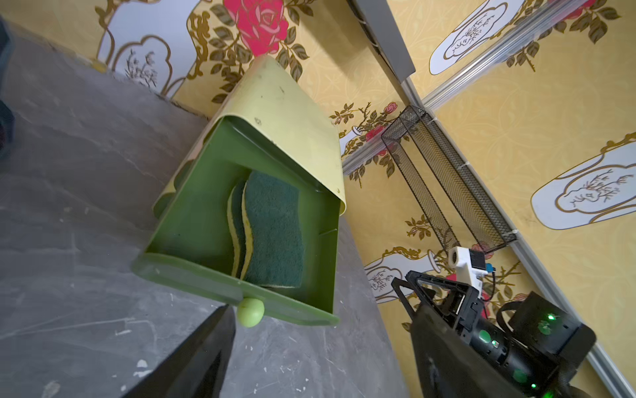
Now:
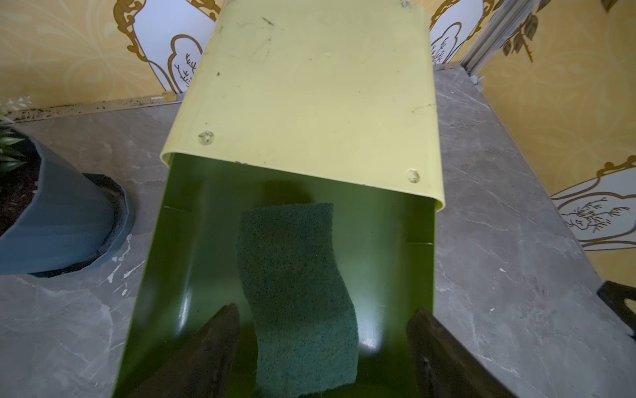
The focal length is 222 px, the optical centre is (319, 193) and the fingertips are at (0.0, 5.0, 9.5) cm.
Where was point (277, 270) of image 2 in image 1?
[272, 209]
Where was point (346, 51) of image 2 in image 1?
[313, 125]
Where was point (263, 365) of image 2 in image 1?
[256, 260]
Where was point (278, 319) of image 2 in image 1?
[269, 236]
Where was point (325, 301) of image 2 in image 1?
[293, 236]
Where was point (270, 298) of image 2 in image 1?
[266, 222]
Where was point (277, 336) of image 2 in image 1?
[267, 245]
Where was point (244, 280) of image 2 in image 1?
[251, 208]
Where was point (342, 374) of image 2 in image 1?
[296, 279]
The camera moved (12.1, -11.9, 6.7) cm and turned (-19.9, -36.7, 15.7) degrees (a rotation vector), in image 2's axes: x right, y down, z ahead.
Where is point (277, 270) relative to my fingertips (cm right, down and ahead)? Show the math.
Same point in image 1: (272, 209)
Lens distortion: small
Without the rotation = (272, 209) rotated by (19.9, 36.7, -15.7) degrees = (417, 118)
Shift in y = 118 - 270 = -152 px
Pixels from centre = 118 - 193 = -75 px
Depth = (focal length * move down - pixels from centre * move ahead) / shift = (222 * (-11.9) - (-75) * 6.7) / (-152) = (-2641.8 - (-502.5)) / (-152) = -2139.3 / (-152) = 14.1 cm
Right of the camera ~ -2.7 cm
Down from the camera ~ 4.6 cm
Offset = (right, down, depth) - fingertips = (-2.7, 4.6, 14.1) - (0.0, 5.0, 9.5) = (-2.7, -0.4, 4.6) cm
Between the fingers? no
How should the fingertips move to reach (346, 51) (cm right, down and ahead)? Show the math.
Same point in image 1: (313, 125)
Lens distortion: small
Without the rotation = (313, 125) rotated by (19.9, 36.7, -15.7) degrees = (448, -22)
Shift in x = 448 - 346 = 102 px
Pixels from centre = 448 - 319 = 129 px
Depth = (focal length * move right - pixels from centre * move ahead) / shift = (222 * 12.1 - 129 * 6.7) / 102 = (2686.2 - 864.3) / 102 = 1821.9 / 102 = 17.9 cm
Right of the camera ~ 2.1 cm
Down from the camera ~ -10.6 cm
Offset = (right, down, depth) - fingertips = (2.1, -10.6, 17.9) - (0.0, 5.0, 9.5) = (2.1, -15.6, 8.4) cm
Between the fingers? no
